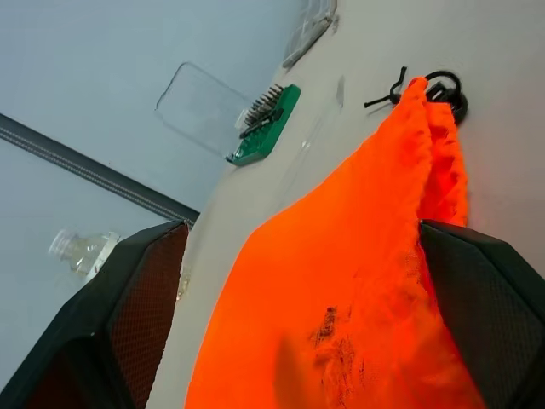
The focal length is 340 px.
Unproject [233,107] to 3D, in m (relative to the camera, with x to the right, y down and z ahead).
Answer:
(-0.064, -0.159, 0.545)

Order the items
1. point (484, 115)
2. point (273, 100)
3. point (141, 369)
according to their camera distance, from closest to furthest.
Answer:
point (141, 369), point (484, 115), point (273, 100)

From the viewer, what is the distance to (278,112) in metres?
0.43

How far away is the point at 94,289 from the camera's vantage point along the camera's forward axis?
6.4cm

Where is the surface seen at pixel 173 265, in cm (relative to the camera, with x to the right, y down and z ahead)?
(-2.7, 1.6, 8.9)

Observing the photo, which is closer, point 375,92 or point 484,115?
point 484,115

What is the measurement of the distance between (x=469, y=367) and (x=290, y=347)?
83 millimetres

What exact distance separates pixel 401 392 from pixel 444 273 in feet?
0.10

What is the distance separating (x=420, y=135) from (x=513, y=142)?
0.105ft

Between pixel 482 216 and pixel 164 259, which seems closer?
pixel 164 259

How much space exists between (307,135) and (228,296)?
17.4 cm

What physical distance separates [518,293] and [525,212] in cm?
5.3

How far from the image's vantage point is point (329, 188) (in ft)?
0.62

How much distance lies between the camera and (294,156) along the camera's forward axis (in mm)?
336

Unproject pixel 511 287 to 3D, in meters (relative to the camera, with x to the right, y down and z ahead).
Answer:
(0.046, 0.016, 0.064)

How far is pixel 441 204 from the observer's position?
0.12 metres

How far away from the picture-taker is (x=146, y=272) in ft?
0.23

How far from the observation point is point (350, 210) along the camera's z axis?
15.4cm

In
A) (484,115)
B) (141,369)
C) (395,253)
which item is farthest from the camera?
(484,115)

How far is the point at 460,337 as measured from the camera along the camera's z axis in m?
0.08

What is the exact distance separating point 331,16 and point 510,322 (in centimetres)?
50.6

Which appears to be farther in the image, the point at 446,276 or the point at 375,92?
the point at 375,92

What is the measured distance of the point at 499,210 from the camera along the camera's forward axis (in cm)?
11.0
